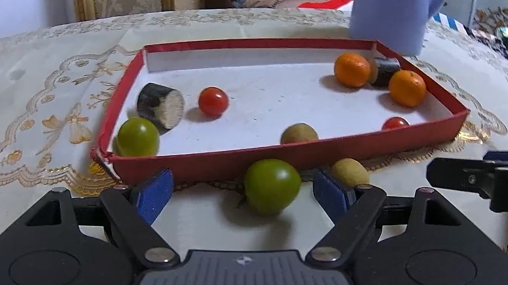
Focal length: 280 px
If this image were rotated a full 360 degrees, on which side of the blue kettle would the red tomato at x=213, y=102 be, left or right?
Left.
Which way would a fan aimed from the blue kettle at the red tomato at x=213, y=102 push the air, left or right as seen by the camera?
Left.
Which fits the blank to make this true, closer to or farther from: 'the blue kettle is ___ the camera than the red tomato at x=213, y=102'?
Farther from.
